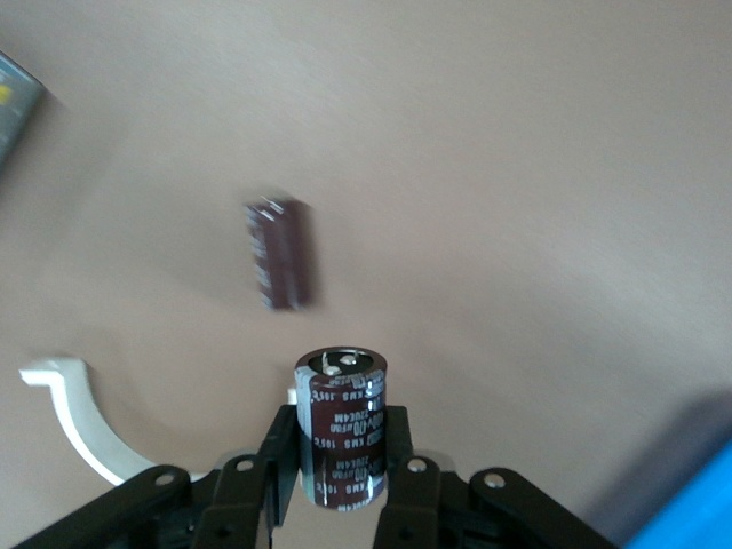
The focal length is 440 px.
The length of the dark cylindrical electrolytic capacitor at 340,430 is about 54 mm.
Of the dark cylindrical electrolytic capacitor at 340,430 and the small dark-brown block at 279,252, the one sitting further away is the small dark-brown block.
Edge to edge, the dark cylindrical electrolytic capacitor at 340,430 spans 28 mm.
